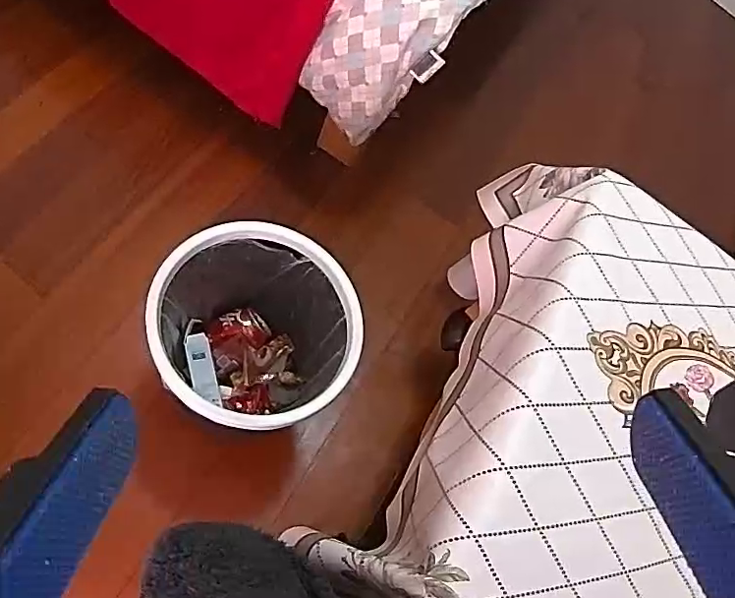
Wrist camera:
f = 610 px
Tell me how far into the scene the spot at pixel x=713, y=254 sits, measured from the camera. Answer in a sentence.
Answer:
Measured from the camera, the spot at pixel x=713, y=254 is 27.8 inches away.
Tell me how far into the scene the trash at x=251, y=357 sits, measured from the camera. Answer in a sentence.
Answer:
Measured from the camera, the trash at x=251, y=357 is 32.2 inches away.
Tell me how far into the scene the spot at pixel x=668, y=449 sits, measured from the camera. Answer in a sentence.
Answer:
Measured from the camera, the spot at pixel x=668, y=449 is 3.9 inches away.
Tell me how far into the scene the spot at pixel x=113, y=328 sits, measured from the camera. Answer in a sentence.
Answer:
Measured from the camera, the spot at pixel x=113, y=328 is 34.6 inches away.
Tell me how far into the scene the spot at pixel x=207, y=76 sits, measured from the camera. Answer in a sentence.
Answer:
Measured from the camera, the spot at pixel x=207, y=76 is 40.2 inches away.
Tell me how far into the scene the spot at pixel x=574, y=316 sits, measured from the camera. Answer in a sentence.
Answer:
Measured from the camera, the spot at pixel x=574, y=316 is 23.2 inches away.
